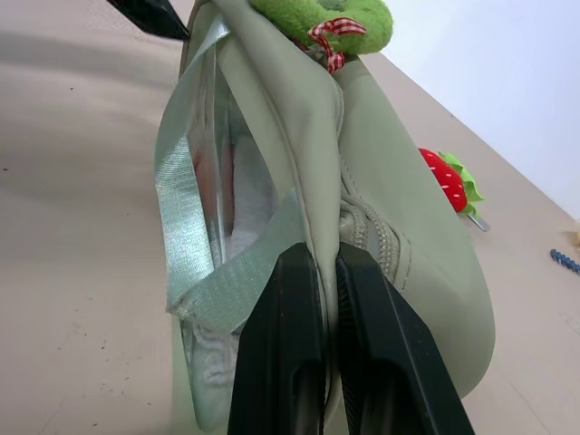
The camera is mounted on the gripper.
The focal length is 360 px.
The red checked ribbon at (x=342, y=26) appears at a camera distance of 15.4 centimeters.
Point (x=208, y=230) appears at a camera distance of 16.5 centimeters.
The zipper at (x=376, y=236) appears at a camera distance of 10.0 centimeters.
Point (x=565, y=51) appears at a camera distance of 52.0 centimeters.
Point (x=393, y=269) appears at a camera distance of 9.5 centimeters.
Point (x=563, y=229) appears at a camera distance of 47.4 centimeters.
